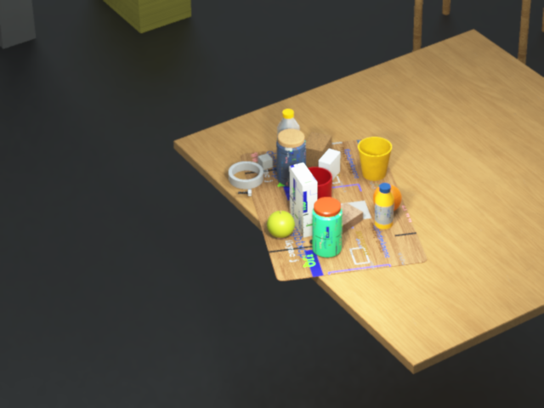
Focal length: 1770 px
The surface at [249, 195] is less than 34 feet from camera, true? Yes.
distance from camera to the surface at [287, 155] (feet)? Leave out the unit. 15.3
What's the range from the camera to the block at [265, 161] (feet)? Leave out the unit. 15.7
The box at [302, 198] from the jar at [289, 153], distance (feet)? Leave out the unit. 0.7
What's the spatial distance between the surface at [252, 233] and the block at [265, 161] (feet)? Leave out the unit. 2.7
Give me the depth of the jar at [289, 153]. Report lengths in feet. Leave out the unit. 15.3
